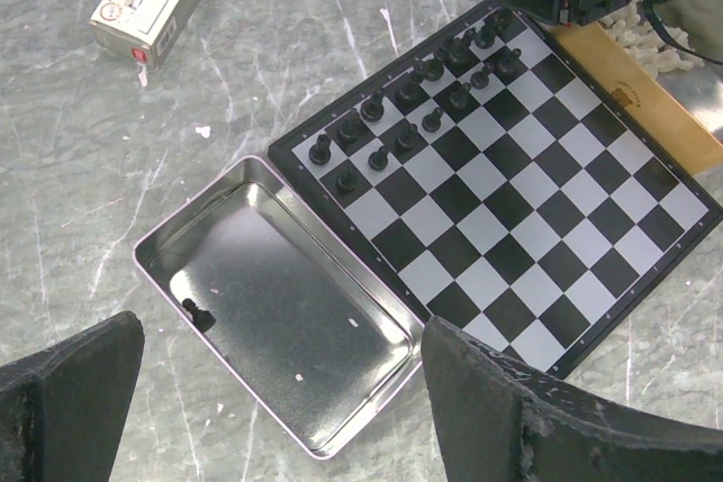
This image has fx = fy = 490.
The board: how wide (metres)?
Answer: 0.282 m
What's the straight distance from the small white box near <137, 20> over to the board near <524, 220> (metres)?
Answer: 0.350 m
What's the depth to the board (metres)?
Answer: 0.393 m
